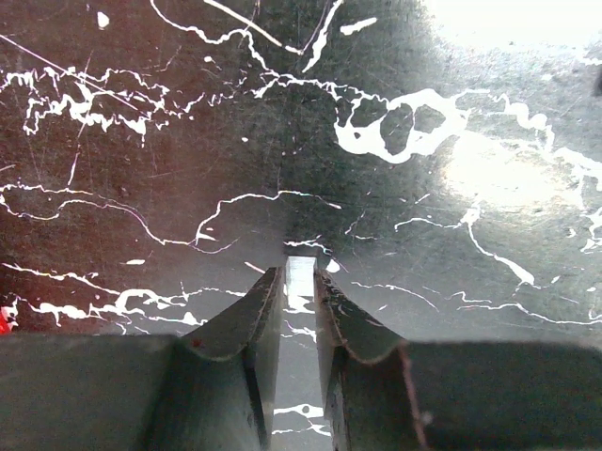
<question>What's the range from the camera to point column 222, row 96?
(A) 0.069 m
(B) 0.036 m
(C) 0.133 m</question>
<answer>C</answer>
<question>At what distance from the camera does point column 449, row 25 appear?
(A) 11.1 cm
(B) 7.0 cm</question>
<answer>A</answer>
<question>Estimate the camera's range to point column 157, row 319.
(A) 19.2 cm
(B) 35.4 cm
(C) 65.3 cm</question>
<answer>A</answer>
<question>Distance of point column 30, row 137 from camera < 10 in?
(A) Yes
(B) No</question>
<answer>A</answer>
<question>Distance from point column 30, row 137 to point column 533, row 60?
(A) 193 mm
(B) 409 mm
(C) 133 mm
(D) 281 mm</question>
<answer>A</answer>
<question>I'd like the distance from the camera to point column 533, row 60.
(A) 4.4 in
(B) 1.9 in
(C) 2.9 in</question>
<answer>A</answer>
